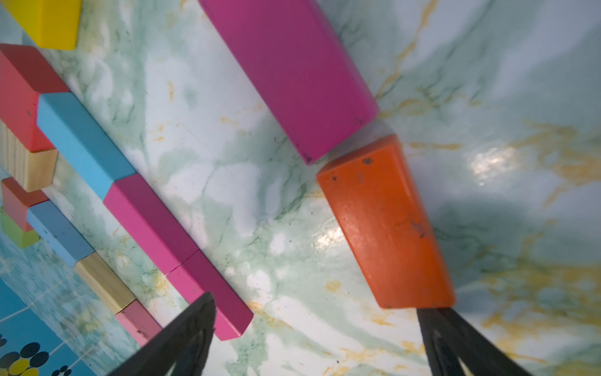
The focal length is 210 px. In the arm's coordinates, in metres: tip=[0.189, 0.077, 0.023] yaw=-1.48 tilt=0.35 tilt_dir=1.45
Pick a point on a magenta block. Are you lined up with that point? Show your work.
Magenta block: at (195, 278)
Where the gripper would land: (324, 273)
Gap right in the picture: about -0.081 m
Gap up in the picture: about -0.019 m
Picture right, in the arm's axes = (cos(yaw), sin(yaw)) = (cos(-1.48), sin(-1.48)) = (0.091, -0.996)
Picture up, in the arm's axes = (-sin(yaw), cos(yaw)) = (0.996, 0.091)
Move = gap right * picture right + gap up * picture up = -0.081 * (0.091, -0.996) + (-0.019) * (0.996, 0.091) = (-0.026, 0.079) m
New position = tip + move = (0.189, 0.077) + (-0.026, 0.079) = (0.163, 0.156) m
Distance to move = sqrt((-0.026)^2 + 0.079^2) = 0.083 m
Lined up (within 0.02 m)? 0.083 >= 0.02, so no
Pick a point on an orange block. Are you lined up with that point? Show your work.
Orange block: at (366, 182)
Where the gripper would land: (324, 273)
Gap right in the picture: about 0.017 m
Gap up in the picture: about 0.058 m
Picture right, in the arm's axes = (cos(yaw), sin(yaw)) = (cos(-1.48), sin(-1.48)) = (0.091, -0.996)
Picture up, in the arm's axes = (-sin(yaw), cos(yaw)) = (0.996, 0.091)
Move = gap right * picture right + gap up * picture up = 0.017 * (0.091, -0.996) + 0.058 * (0.996, 0.091) = (0.059, -0.012) m
New position = tip + move = (0.189, 0.077) + (0.059, -0.012) = (0.248, 0.065) m
Distance to move = sqrt(0.059^2 + (-0.012)^2) = 0.060 m
Lined up (within 0.02 m)? 0.060 >= 0.02, so no
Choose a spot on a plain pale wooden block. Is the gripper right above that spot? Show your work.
Plain pale wooden block: at (92, 269)
Where the gripper would land: (324, 273)
Gap right in the picture: about -0.231 m
Gap up in the picture: about -0.066 m
Picture right, in the arm's axes = (cos(yaw), sin(yaw)) = (cos(-1.48), sin(-1.48)) = (0.091, -0.996)
Picture up, in the arm's axes = (-sin(yaw), cos(yaw)) = (0.996, 0.091)
Move = gap right * picture right + gap up * picture up = -0.231 * (0.091, -0.996) + (-0.066) * (0.996, 0.091) = (-0.087, 0.224) m
New position = tip + move = (0.189, 0.077) + (-0.087, 0.224) = (0.102, 0.301) m
Distance to move = sqrt((-0.087)^2 + 0.224^2) = 0.240 m
Lined up (within 0.02 m)? 0.240 >= 0.02, so no
